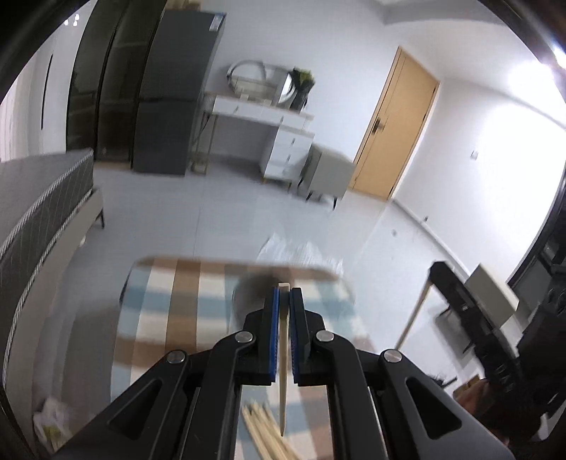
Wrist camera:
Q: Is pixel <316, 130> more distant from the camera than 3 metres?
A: No
